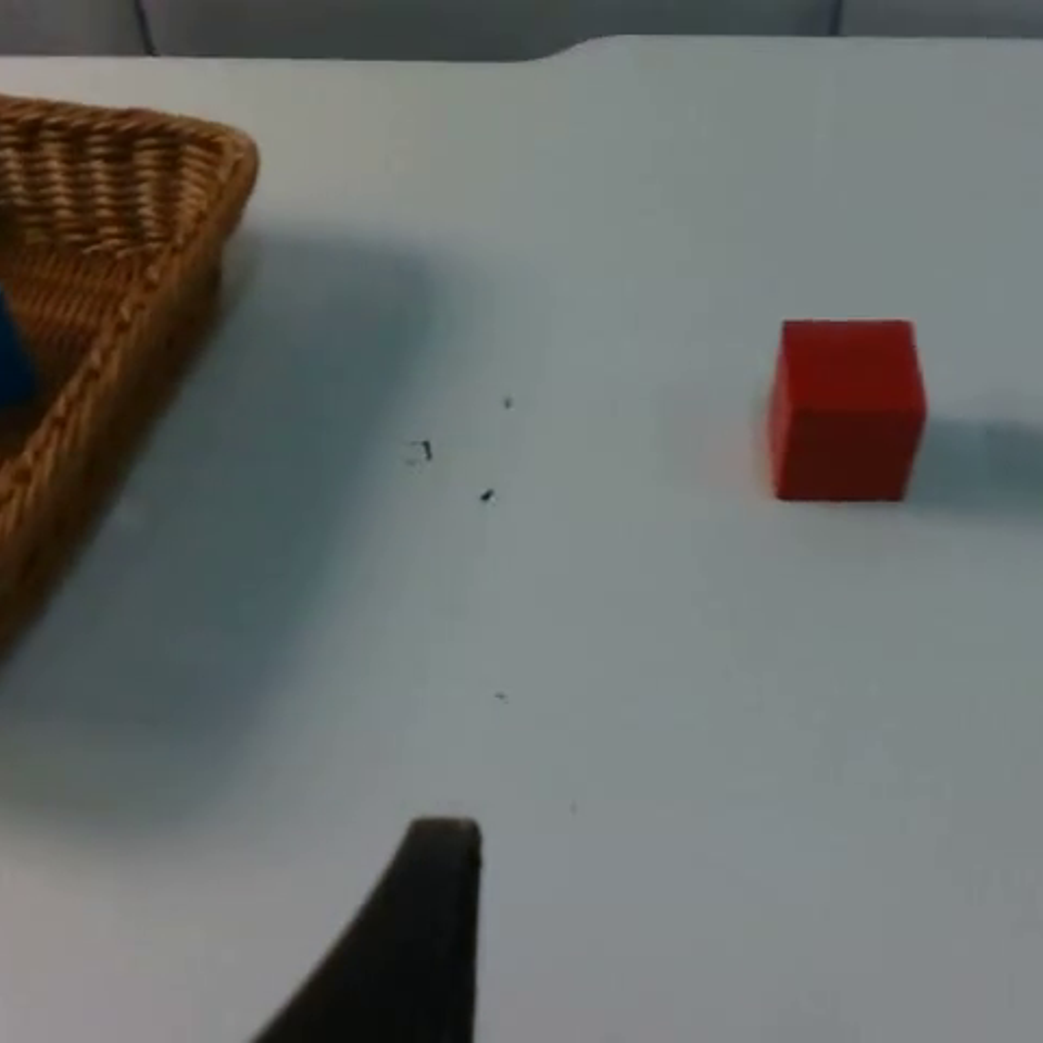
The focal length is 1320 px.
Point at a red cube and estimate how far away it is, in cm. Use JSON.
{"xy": [846, 418], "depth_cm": 48.0}
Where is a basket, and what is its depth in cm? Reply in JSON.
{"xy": [96, 211], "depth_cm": 61.0}
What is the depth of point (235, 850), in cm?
42.8
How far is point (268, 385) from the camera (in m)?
0.570
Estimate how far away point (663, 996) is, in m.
0.392
